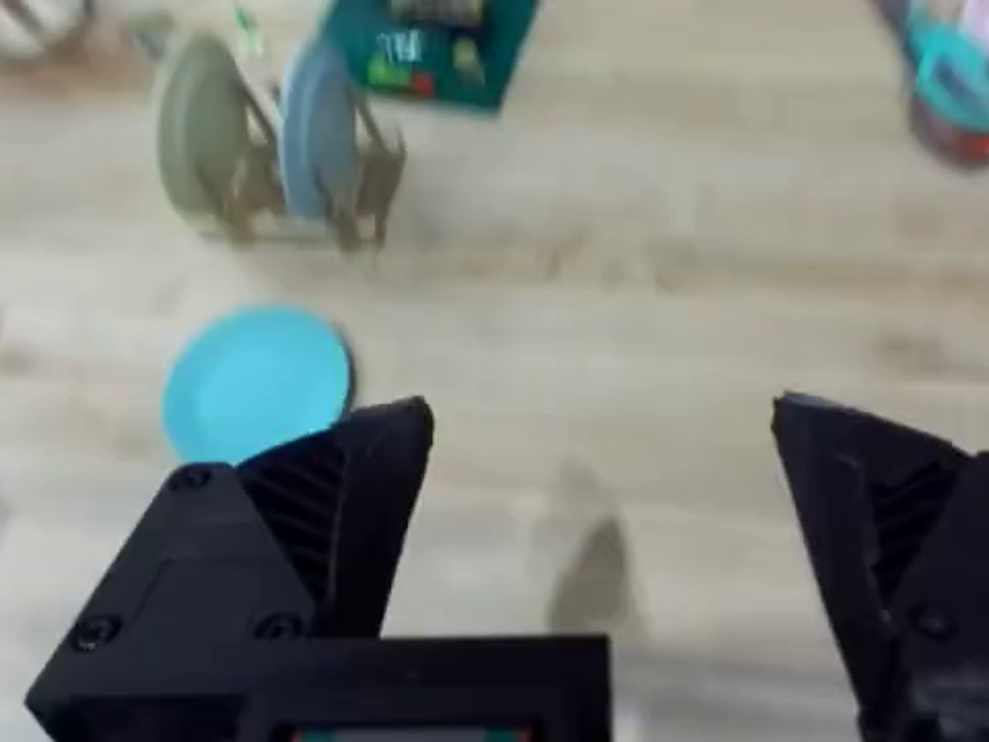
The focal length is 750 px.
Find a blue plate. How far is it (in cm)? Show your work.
Location: (256, 390)
Edge pixels: (162, 417), (343, 346)
Apparent span = sqrt((343 - 162)^2 + (417 - 346)^2) = 194 px
Actual span: about 11.4 cm
Distance = focal length * actual span / apparent span = 750 * 11.4 / 194 = 44.1 cm
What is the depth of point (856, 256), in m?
0.472
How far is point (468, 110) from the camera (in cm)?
53.8
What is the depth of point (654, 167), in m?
0.509
